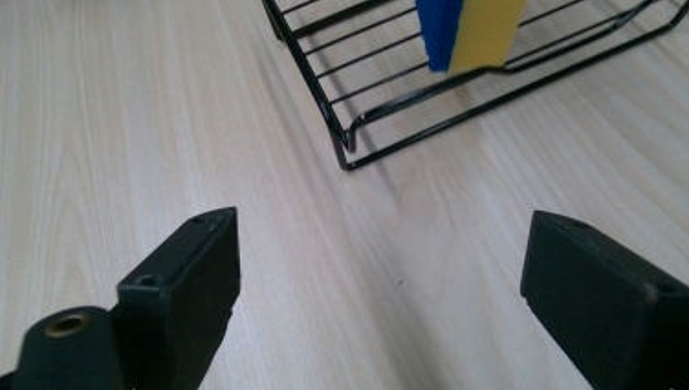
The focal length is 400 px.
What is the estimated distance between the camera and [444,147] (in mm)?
206

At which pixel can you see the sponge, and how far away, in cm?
[473,24], 16.3 cm

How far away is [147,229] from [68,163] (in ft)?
0.26

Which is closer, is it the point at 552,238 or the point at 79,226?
the point at 552,238

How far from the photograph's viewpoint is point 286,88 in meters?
0.24

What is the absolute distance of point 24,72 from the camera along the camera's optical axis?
0.931 ft

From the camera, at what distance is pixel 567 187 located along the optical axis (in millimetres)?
187

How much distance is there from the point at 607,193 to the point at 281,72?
7.39 inches

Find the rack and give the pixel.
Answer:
(339,138)

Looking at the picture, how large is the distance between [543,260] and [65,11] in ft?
1.24

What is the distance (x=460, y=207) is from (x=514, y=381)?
3.03 inches

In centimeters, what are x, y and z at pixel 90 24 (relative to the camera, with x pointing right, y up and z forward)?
(-19.1, 12.8, 29.8)

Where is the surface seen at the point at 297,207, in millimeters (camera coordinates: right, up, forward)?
(-24, -7, 203)

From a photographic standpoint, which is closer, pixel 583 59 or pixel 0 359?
pixel 0 359

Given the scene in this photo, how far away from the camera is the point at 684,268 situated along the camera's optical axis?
0.535 feet

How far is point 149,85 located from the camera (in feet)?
0.85

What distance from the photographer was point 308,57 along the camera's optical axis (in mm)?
249

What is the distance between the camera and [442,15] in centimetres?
16.1

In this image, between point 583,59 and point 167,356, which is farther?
point 583,59
